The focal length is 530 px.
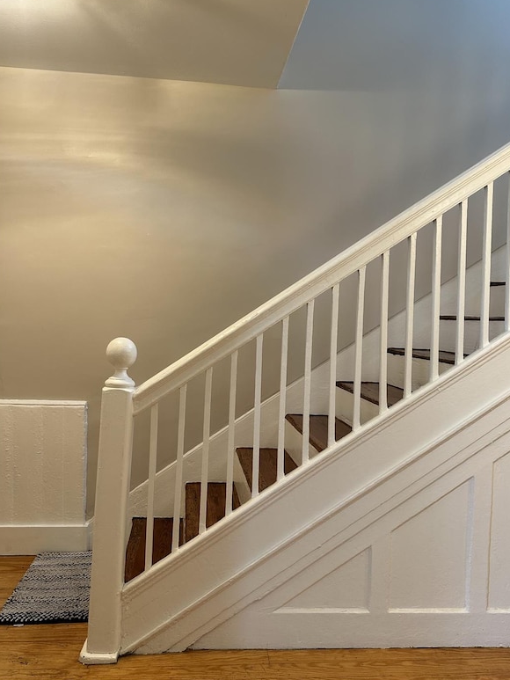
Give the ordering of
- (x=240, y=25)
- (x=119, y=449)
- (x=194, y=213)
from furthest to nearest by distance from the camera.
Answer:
(x=194, y=213), (x=240, y=25), (x=119, y=449)

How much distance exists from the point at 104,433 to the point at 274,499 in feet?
2.14

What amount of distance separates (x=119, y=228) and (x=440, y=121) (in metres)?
1.88

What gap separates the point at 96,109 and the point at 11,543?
229cm

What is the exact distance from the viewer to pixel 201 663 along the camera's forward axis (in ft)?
5.96

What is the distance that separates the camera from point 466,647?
1.97 meters

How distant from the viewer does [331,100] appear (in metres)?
2.91

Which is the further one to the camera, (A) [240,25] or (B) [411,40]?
(B) [411,40]

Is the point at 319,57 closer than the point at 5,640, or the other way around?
the point at 5,640

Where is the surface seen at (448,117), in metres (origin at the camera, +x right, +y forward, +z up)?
(1.08, 3.01, 1.24)

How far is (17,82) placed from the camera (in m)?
2.72

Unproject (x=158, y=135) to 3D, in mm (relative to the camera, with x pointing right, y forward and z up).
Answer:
(-511, 2837, 1081)

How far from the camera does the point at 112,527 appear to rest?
1.81 meters

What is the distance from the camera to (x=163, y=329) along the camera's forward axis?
9.37 feet

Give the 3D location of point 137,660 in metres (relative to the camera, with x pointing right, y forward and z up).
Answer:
(-0.41, 1.82, -1.11)

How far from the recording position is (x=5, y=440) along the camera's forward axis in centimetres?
274

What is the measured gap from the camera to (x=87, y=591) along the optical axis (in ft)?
7.63

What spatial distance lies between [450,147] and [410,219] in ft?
4.32

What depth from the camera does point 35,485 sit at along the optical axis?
276 centimetres

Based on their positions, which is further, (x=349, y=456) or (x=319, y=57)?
(x=319, y=57)

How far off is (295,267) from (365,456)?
1273mm

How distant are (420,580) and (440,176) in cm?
212

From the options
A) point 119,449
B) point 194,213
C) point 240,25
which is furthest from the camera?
point 194,213
